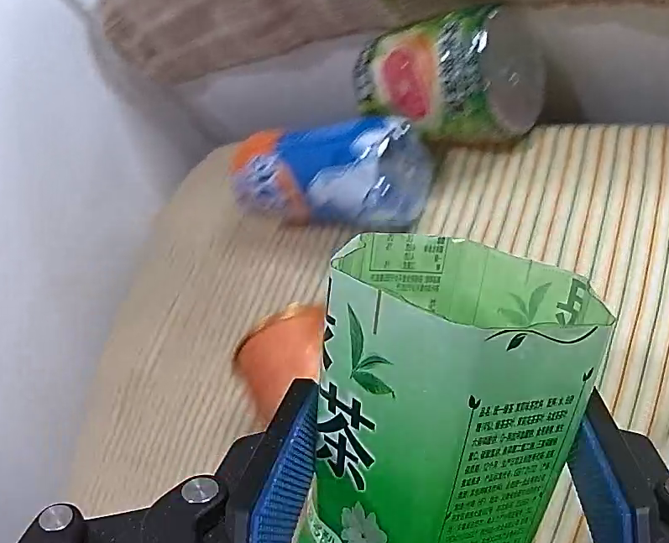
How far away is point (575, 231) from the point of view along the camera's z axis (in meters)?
0.248

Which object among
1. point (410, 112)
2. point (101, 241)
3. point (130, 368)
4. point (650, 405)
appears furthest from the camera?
point (101, 241)

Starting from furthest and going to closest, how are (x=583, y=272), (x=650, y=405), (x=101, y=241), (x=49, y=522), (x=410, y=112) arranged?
(x=101, y=241), (x=410, y=112), (x=583, y=272), (x=650, y=405), (x=49, y=522)

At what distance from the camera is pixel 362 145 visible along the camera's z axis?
27.8cm

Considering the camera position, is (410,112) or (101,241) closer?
(410,112)

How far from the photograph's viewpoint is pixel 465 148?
1.036ft

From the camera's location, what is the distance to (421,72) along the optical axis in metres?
0.272

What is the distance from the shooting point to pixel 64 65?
0.442 meters

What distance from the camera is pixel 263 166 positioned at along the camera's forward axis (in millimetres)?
329

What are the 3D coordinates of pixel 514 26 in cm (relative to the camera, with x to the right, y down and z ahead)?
(10.0, -14.3, 26.2)

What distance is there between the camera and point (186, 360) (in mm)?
379

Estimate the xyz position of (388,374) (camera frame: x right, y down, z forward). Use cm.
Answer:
(0.9, 1.8, 8.8)

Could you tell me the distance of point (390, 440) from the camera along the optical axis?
89 millimetres

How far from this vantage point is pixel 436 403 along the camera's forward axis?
8.2 centimetres

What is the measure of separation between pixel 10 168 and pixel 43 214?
0.058 m

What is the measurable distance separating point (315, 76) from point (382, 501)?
0.377 m

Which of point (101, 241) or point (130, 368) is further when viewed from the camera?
point (101, 241)

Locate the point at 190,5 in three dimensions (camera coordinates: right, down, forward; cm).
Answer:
(-12.8, -21.2, 37.3)

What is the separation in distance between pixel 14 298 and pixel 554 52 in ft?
1.657

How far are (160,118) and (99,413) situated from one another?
12.33 inches

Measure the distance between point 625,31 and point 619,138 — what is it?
0.066 m

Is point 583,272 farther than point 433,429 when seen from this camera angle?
Yes

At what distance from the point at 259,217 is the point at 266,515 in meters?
0.337
